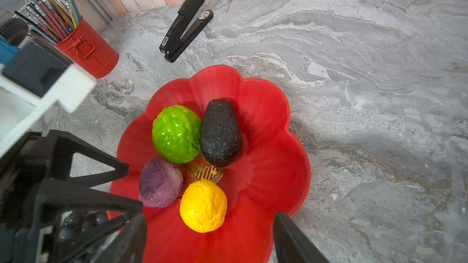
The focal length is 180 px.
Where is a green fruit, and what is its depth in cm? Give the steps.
Pixel: (175, 135)
Opposite edges: (175, 163), (177, 105)
Apparent span = sqrt((177 - 175)^2 + (163 - 105)^2) = 58 px
Actual span ≈ 7.3 cm
Depth = focal length * actual span / apparent span = 180 * 7.3 / 58 = 22.7 cm
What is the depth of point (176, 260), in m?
0.183
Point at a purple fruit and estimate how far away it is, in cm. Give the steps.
Pixel: (161, 182)
Opposite edges: (139, 180), (182, 185)
Apparent span = sqrt((182 - 139)^2 + (185 - 180)^2) = 43 px
Actual span ≈ 5.3 cm
Depth = focal length * actual span / apparent span = 180 * 5.3 / 43 = 22.2 cm
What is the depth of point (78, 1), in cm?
61.8
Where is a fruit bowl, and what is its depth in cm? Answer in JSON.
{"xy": [264, 183], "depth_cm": 21.3}
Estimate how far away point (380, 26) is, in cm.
25.8
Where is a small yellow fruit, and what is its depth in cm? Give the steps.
Pixel: (204, 199)
Opposite edges: (180, 201), (226, 210)
Apparent span = sqrt((226 - 180)^2 + (210 - 201)^2) = 47 px
Actual span ≈ 5.1 cm
Depth = focal length * actual span / apparent span = 180 * 5.1 / 47 = 19.5 cm
